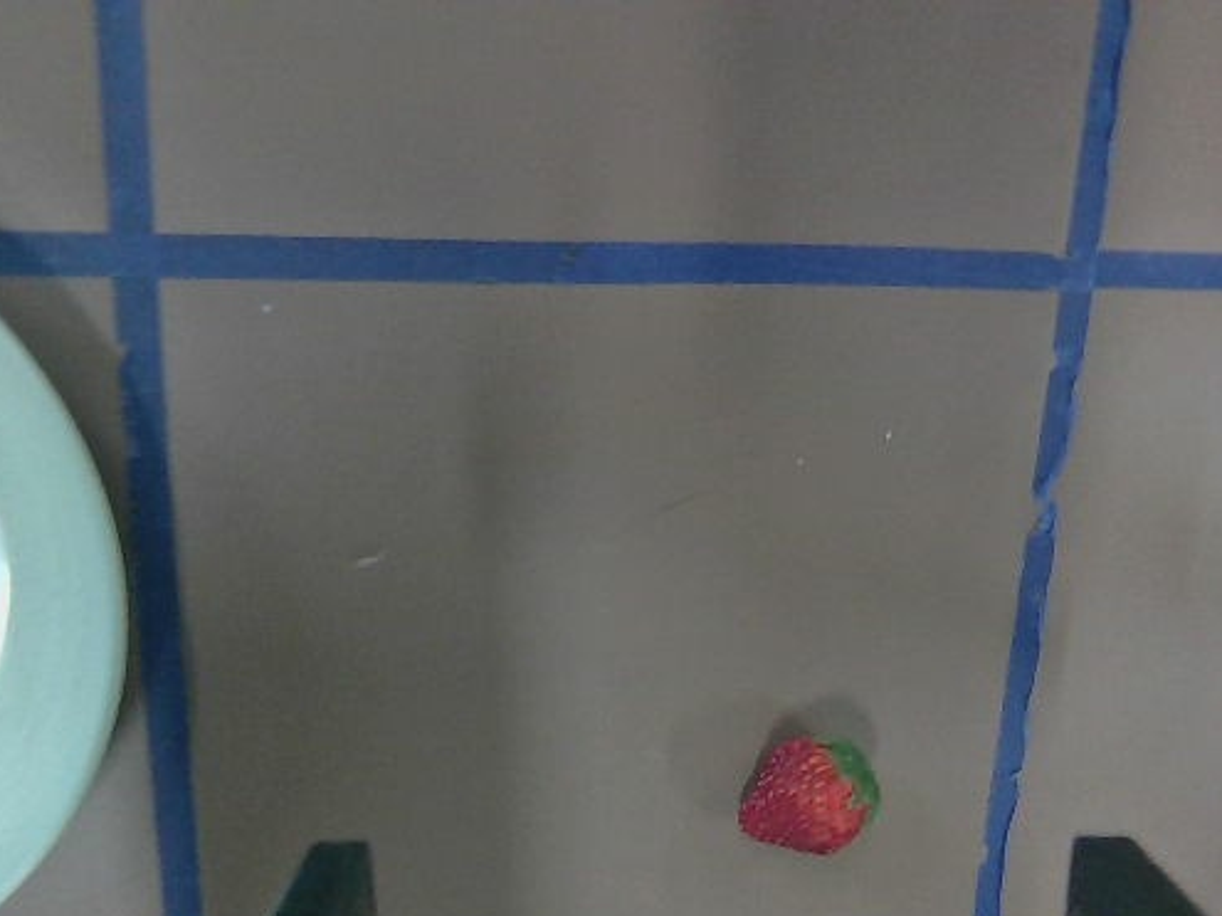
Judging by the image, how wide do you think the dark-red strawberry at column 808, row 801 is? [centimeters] 3 cm
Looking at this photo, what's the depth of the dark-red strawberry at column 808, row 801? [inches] 12 in
